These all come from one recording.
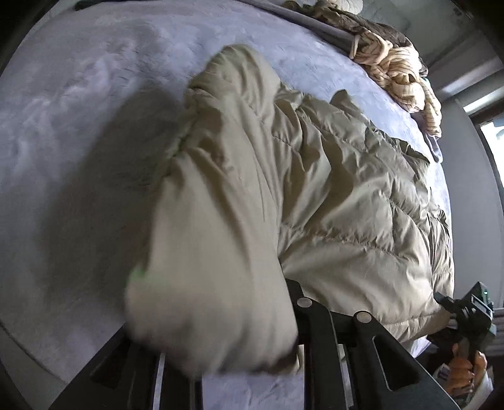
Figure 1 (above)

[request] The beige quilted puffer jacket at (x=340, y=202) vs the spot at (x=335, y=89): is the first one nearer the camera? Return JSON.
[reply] {"value": true}
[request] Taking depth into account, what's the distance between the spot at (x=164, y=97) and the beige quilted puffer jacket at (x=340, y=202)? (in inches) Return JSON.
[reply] {"value_in": 9}
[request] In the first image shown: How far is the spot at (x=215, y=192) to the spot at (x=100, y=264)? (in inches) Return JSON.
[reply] {"value_in": 5}
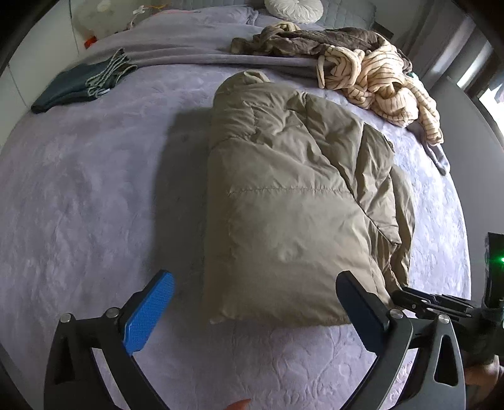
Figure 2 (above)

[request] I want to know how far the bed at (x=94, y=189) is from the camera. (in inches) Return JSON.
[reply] {"value_in": 9}
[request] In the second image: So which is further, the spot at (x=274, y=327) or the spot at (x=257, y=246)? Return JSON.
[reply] {"value": "spot at (x=274, y=327)"}
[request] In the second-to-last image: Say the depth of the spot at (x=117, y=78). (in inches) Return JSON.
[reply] {"value_in": 7}
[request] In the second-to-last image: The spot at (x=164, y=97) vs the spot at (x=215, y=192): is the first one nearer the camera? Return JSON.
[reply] {"value": false}
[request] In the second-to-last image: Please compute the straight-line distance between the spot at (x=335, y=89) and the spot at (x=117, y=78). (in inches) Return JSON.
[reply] {"value_in": 16}
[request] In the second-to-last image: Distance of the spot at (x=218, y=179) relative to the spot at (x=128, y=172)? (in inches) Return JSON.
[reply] {"value_in": 5}
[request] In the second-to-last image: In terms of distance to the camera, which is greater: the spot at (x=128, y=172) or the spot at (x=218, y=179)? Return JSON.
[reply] {"value": "spot at (x=128, y=172)"}
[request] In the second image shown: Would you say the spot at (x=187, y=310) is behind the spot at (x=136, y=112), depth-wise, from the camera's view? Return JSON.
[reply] {"value": false}
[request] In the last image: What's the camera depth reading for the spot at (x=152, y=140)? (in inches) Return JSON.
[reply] {"value_in": 11}
